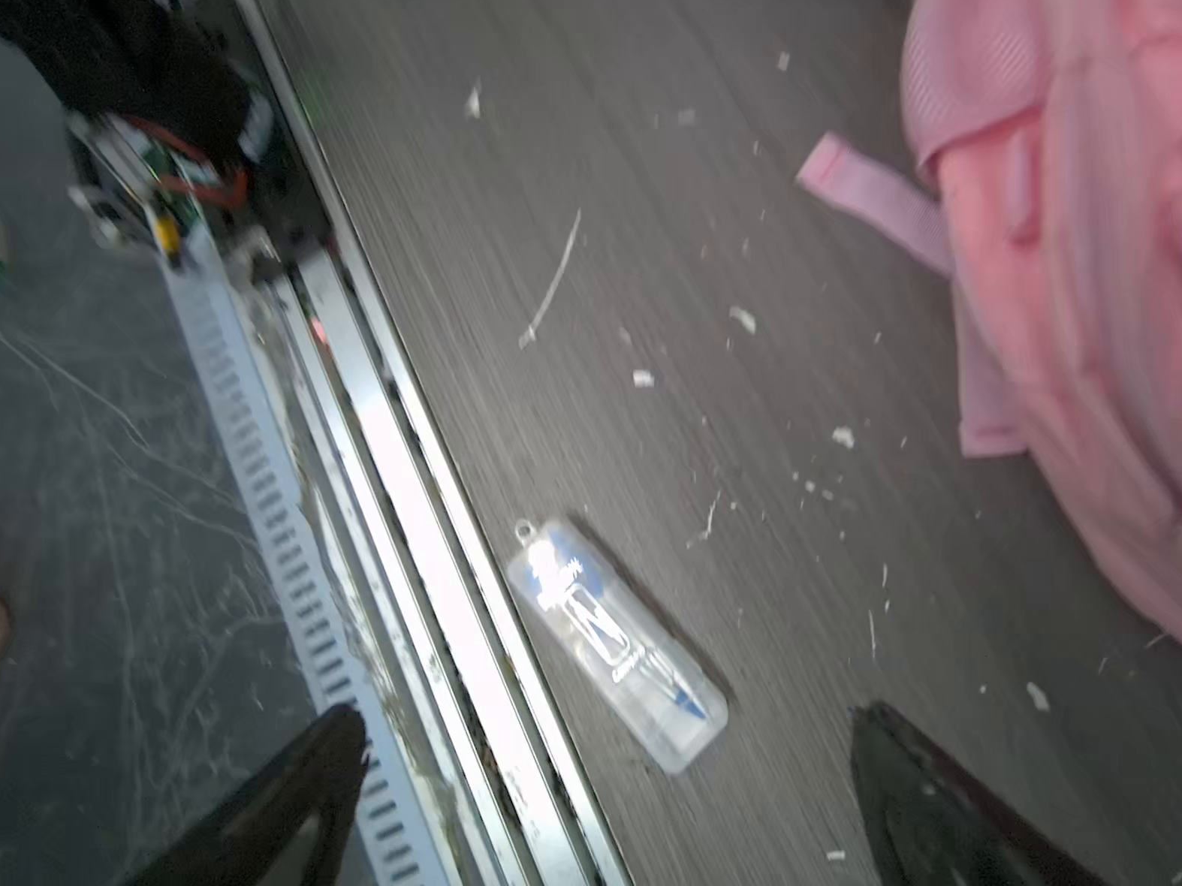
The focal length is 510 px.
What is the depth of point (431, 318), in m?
0.30
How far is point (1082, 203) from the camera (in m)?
0.18
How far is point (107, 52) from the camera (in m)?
0.24
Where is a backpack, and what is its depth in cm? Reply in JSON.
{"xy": [1135, 127], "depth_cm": 17.5}
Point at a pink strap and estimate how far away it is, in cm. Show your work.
Pixel: (845, 177)
Edges: (873, 226), (903, 178)
Span in the image = sqrt((903 - 873)^2 + (226 - 178)^2) = 57 px
Actual span ≈ 2.7 cm
Depth = focal length * actual span / span in the image = 510 * 2.7 / 57 = 24.2 cm
